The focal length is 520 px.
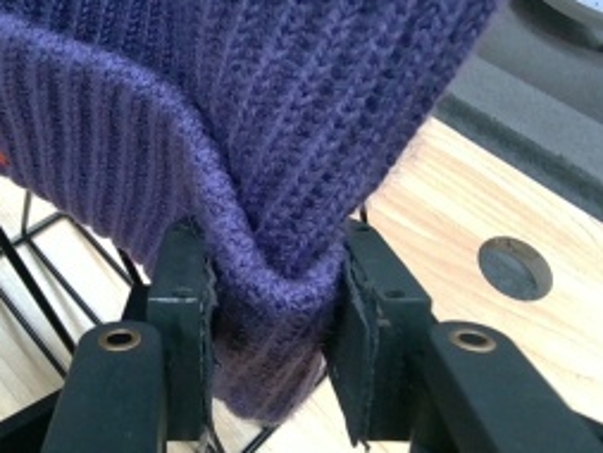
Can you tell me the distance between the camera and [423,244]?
1.203ft

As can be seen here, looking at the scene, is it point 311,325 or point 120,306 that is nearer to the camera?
point 311,325

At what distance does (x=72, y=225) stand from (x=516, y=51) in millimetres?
1516

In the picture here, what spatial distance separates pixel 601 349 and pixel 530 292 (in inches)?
1.98

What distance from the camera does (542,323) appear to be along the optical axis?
349 mm

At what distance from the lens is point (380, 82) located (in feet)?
0.218

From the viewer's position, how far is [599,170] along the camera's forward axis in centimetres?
132.5

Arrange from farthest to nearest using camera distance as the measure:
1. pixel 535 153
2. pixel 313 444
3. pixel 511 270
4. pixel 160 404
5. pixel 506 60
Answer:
pixel 506 60 → pixel 535 153 → pixel 511 270 → pixel 313 444 → pixel 160 404

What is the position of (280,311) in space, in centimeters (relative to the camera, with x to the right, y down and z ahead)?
(-0.4, 1.3, 8.3)

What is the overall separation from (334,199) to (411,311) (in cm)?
2.0

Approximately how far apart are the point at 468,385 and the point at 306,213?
0.032 metres

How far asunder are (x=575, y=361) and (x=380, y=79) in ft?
1.073

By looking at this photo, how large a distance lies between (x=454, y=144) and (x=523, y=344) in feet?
0.540

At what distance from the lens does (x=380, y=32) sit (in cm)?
6.3

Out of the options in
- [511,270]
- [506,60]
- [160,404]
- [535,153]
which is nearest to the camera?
[160,404]

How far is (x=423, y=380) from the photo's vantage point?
0.246ft

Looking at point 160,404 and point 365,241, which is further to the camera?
point 365,241

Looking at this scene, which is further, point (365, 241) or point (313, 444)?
point (313, 444)

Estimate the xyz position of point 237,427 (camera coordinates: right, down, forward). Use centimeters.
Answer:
(-3.4, 10.7, 27.2)

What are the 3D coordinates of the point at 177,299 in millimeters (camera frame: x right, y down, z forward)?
(-17, 10, 71)

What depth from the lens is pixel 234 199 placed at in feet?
0.278

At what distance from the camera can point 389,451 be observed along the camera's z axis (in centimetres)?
28.4

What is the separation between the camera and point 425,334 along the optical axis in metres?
0.078
